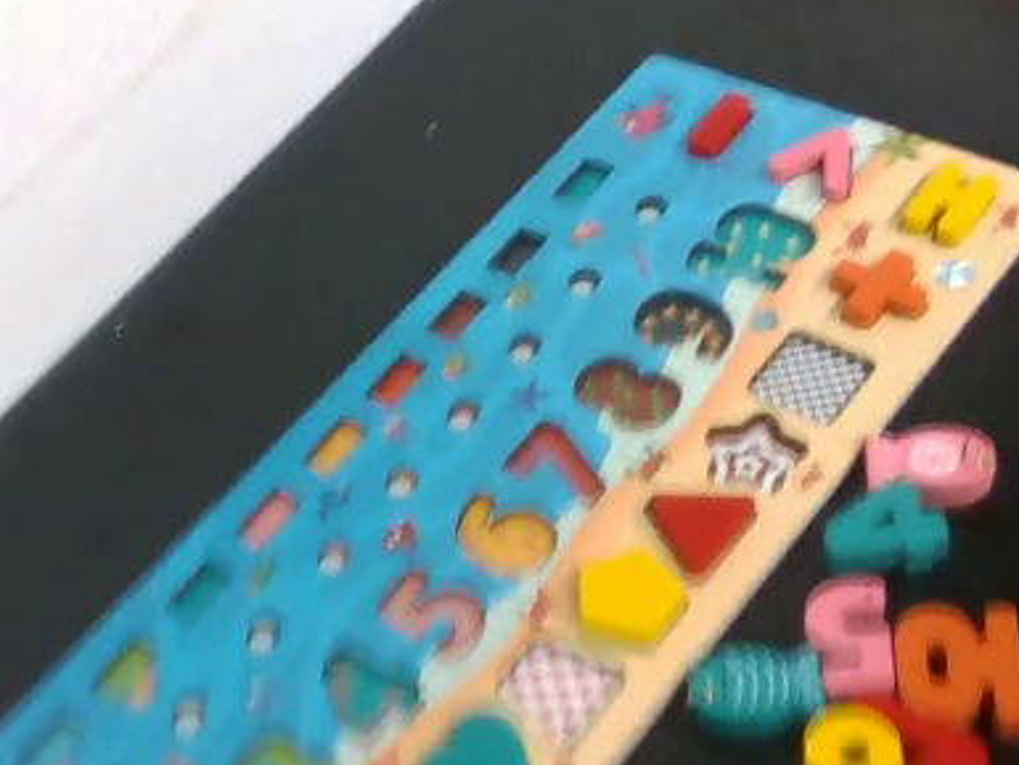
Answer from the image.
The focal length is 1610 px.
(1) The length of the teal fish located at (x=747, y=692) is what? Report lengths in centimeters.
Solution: 3.9 cm
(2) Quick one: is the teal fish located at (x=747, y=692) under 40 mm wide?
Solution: Yep
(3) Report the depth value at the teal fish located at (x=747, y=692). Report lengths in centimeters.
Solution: 49.1 cm
